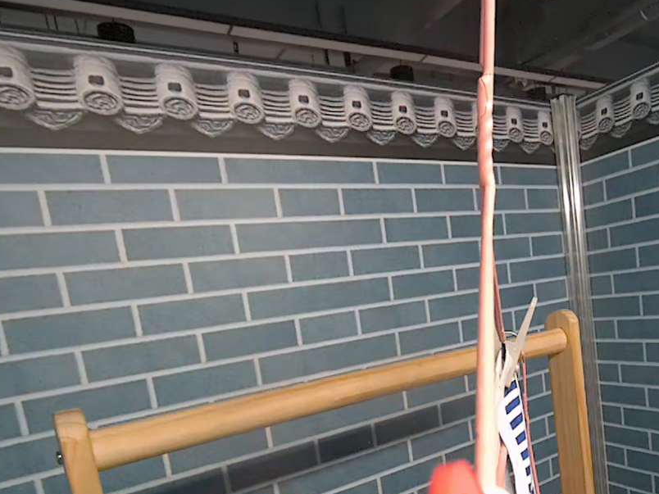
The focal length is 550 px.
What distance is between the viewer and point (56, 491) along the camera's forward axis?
2.216ft

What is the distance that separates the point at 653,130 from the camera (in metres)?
0.867

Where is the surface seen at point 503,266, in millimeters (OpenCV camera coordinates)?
(304, 30, 943)

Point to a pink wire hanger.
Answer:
(489, 265)

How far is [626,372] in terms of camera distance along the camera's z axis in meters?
0.928

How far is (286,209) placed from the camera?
80.9 centimetres

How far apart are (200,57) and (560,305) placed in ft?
2.233

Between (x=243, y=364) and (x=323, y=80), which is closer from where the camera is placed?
(x=243, y=364)

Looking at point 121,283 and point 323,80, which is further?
point 323,80

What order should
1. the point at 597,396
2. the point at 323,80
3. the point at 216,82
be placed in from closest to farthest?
the point at 216,82, the point at 323,80, the point at 597,396

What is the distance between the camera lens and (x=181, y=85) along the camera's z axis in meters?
0.769

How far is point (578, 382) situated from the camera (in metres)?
0.623

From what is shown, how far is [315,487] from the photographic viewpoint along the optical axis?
77.9cm

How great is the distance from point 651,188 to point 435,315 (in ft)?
1.409

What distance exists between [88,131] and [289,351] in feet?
1.040

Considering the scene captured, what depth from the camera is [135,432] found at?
435 millimetres

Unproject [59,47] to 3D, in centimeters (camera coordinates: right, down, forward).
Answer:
(-26.2, -18.4, 73.2)

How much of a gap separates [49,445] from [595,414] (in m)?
0.878
